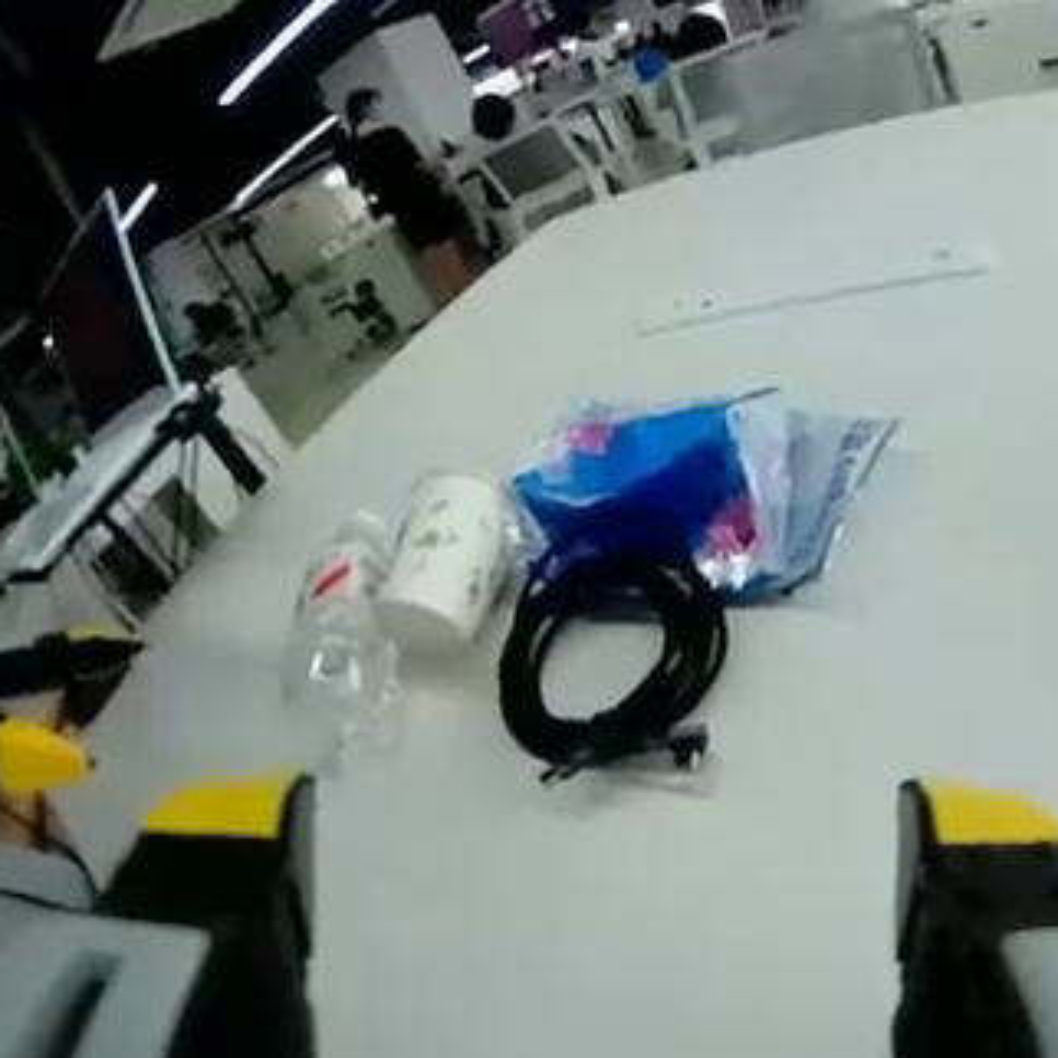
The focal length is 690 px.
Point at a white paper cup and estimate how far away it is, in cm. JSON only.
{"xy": [441, 589], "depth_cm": 31.6}
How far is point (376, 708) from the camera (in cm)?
31.9
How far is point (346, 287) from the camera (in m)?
4.459
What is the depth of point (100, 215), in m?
0.553
